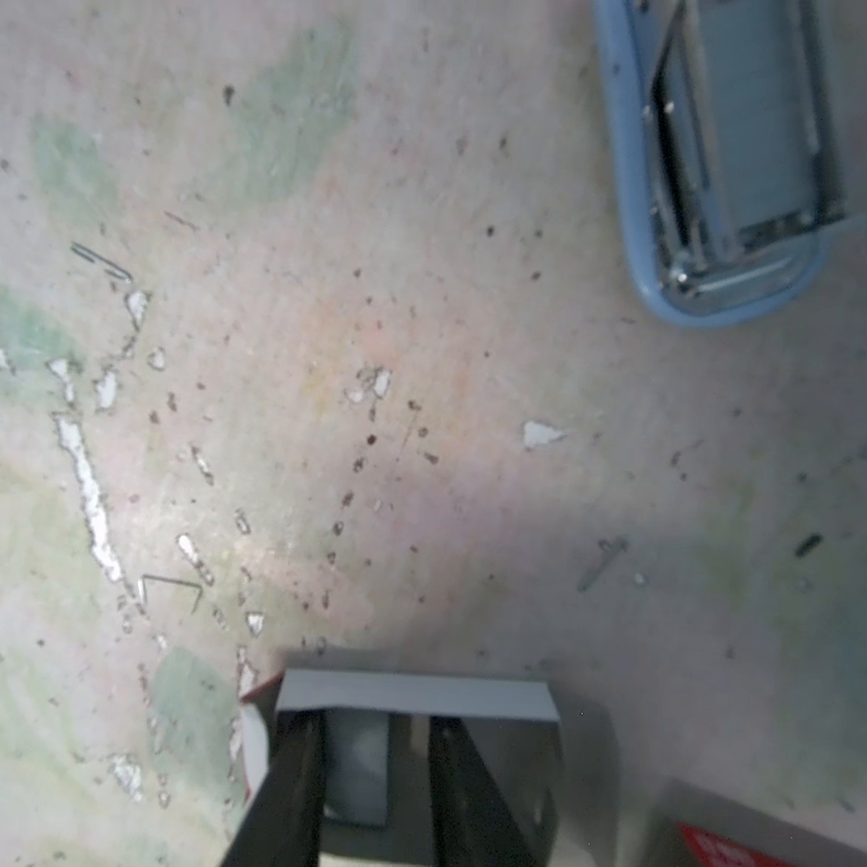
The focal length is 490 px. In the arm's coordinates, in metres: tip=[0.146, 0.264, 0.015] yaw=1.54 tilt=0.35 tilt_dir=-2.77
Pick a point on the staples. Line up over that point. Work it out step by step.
Staples: pixel (355, 774)
Where the gripper would land: (363, 734)
Offset right in the image ≈ -0.001 m
Offset up in the image ≈ -0.005 m
Image right, in the arm's axes = (cos(yaw), sin(yaw)) = (cos(1.54), sin(1.54)) = (0.031, 1.000)
Image up, in the arm's axes = (-sin(yaw), cos(yaw)) = (-1.000, 0.031)
Move = offset right × image right + offset up × image up = -0.001 × (0.031, 1.000) + (-0.005) × (-1.000, 0.031) = (0.005, -0.001) m
Target = tip + move = (0.146, 0.264) + (0.005, -0.001) = (0.151, 0.263) m
Distance to move = √(0.005² + (-0.001)²) = 0.005 m
Lined up before moving (within 0.02 m)? 0.005 < 0.02, so yes
